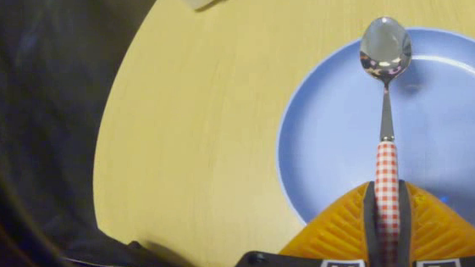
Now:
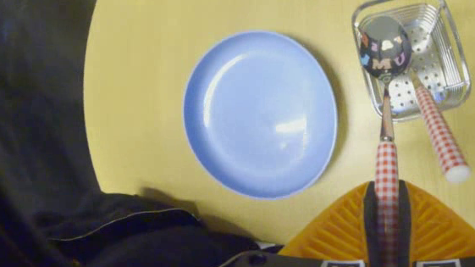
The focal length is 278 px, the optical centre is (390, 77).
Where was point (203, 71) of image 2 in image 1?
[319, 82]
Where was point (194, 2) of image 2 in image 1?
[292, 13]
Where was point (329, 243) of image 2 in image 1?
on the gripper
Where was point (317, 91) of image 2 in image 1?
out of view
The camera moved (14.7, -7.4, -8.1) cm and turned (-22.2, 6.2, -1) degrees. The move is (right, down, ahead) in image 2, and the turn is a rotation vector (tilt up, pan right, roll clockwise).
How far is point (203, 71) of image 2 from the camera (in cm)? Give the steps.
In image 1: (319, 82)
Lens distortion: too large to triangulate
Depth ≈ 28.8 cm
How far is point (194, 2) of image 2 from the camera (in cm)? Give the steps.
In image 1: (292, 13)
Lens distortion: too large to triangulate
Depth ≈ 32.8 cm
